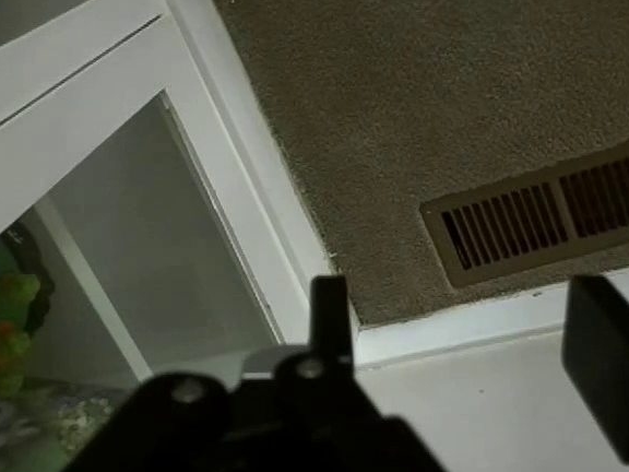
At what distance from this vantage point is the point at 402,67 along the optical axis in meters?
0.93

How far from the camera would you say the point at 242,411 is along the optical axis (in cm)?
12.3

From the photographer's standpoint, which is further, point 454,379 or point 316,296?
point 454,379

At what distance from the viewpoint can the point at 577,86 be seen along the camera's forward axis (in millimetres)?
897

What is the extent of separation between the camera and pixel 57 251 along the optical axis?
652 millimetres

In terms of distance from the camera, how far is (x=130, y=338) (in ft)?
2.48

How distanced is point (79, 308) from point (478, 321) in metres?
0.55

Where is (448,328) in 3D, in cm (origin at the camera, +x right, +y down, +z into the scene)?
(17.4, 12.0, 104.9)

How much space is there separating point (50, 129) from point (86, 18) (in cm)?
14.4

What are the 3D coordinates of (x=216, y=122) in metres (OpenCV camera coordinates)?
(-0.114, -0.132, 0.932)

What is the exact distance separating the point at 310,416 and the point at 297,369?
0.58 inches

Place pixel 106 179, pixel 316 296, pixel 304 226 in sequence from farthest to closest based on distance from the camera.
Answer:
1. pixel 304 226
2. pixel 106 179
3. pixel 316 296

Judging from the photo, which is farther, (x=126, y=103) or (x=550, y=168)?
(x=550, y=168)

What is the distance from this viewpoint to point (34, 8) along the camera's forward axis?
0.88m

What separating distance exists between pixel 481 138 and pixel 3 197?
1.879ft

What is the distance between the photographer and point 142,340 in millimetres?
780

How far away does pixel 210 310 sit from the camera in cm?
92.8

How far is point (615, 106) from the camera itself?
899mm

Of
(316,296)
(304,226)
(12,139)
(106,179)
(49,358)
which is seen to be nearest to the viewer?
(316,296)

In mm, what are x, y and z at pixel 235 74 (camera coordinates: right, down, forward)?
(-95, -193, 957)

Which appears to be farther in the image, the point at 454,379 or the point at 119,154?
the point at 454,379

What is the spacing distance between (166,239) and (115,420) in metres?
0.77

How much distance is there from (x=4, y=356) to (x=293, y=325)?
0.42 m
